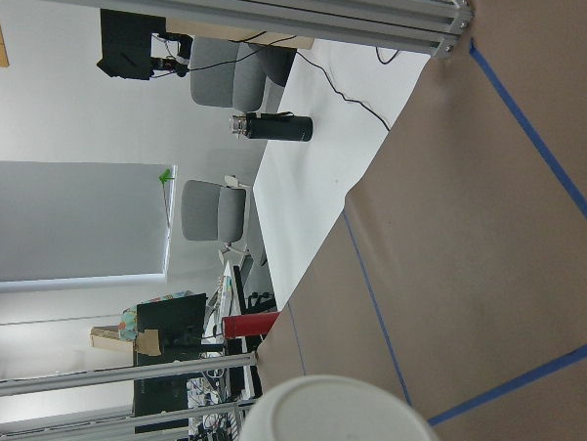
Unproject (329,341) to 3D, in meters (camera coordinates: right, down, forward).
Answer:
(0.076, 0.254, 0.945)

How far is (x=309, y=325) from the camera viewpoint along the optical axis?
105.4 centimetres

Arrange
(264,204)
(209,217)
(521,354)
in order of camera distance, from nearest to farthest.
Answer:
(521,354) → (264,204) → (209,217)

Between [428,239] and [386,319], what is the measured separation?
0.584 ft

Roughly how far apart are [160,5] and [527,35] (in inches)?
14.71

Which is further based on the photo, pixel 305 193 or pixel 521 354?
pixel 305 193

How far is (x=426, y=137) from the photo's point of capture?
0.63 meters

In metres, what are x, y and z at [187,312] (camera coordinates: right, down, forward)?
(-0.522, 0.451, 2.225)

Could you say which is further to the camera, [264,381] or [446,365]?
[264,381]

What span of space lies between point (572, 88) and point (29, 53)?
277.6 centimetres

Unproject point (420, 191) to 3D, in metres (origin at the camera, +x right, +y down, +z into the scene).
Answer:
(0.181, -0.042, 0.641)

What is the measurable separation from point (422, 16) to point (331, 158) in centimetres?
65.3

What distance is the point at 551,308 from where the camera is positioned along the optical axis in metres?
0.45

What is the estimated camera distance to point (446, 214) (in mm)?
591

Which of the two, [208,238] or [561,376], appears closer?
[561,376]

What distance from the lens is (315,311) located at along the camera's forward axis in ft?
3.31

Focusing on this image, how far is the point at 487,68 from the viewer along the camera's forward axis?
1.694ft

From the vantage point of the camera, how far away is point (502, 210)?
0.50m

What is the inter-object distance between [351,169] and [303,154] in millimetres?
316

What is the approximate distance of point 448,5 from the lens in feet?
1.70

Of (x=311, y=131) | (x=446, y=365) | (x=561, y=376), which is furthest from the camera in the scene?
(x=311, y=131)

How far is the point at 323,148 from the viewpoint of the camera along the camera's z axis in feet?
3.97

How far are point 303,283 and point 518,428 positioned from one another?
0.64 meters
